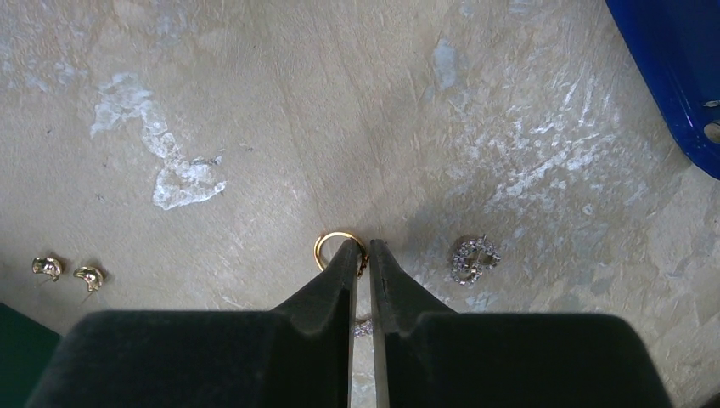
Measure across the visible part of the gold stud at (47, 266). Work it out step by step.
Actual span: about 1.3 cm
Endpoints: (33, 261), (61, 272)
Span in the image = sqrt((61 - 33)^2 + (272 - 261)^2) = 30 px
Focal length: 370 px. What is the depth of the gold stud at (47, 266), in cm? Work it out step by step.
Distance from the camera = focal length * actual span / span in the image = 370 * 1.3 / 30 = 16.0 cm
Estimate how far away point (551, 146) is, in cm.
13.4
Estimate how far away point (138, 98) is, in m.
0.142
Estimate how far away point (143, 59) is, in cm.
13.7
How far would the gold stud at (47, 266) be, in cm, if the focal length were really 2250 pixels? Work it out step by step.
Distance from the camera = focal length * actual span / span in the image = 2250 * 1.3 / 30 = 97.5 cm
